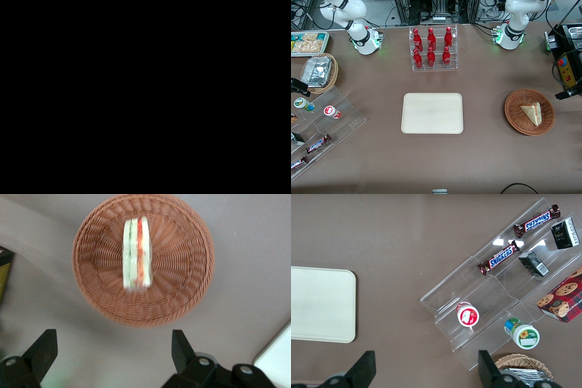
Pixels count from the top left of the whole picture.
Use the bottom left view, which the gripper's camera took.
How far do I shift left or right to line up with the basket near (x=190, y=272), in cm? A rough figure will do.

Roughly 15 centimeters to the right.

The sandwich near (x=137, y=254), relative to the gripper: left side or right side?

From what I can see, right.

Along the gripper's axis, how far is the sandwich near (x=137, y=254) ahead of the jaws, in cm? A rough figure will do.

About 21 centimeters.

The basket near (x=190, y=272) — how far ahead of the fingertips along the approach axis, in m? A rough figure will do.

Around 0.28 meters forward.

